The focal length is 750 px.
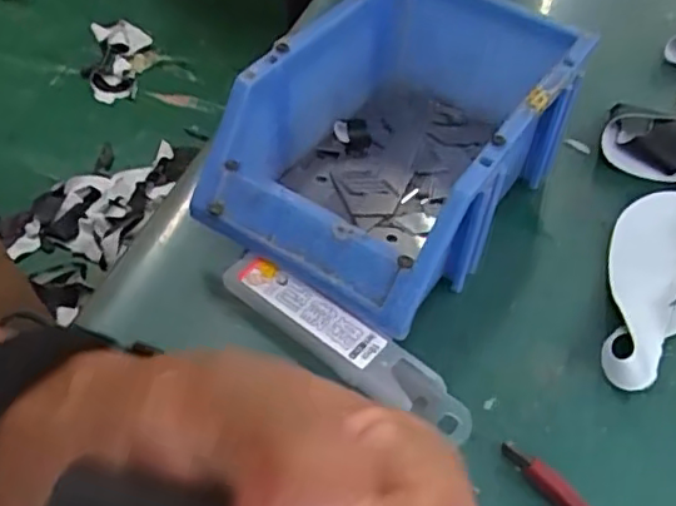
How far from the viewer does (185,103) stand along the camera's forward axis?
1.54 metres

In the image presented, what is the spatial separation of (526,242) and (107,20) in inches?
60.13

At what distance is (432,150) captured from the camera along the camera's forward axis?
0.41 m

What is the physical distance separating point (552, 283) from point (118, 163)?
119.0 cm

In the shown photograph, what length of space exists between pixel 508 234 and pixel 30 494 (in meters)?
0.27

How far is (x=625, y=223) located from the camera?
38.5cm

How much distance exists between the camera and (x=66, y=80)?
61.89 inches

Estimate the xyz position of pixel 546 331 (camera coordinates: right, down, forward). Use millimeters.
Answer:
(96, 36, 343)

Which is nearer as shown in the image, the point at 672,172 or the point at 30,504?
the point at 30,504

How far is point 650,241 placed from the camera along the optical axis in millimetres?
378

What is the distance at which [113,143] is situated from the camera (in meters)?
1.46

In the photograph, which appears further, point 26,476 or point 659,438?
point 659,438

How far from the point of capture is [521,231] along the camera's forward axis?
1.271 ft

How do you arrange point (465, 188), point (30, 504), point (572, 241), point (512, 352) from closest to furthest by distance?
point (30, 504) < point (465, 188) < point (512, 352) < point (572, 241)

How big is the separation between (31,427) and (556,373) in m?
0.22

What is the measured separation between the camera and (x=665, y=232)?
0.38 m

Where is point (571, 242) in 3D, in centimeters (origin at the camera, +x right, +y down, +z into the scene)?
(12.0, -0.5, 38.1)

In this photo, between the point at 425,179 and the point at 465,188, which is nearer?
the point at 465,188

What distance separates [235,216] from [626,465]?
199 millimetres

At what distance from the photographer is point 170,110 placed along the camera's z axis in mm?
1524

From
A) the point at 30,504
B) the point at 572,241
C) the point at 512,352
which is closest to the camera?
the point at 30,504

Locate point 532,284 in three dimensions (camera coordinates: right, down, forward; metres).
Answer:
(0.095, 0.015, 0.362)

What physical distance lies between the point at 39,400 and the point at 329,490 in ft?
0.36
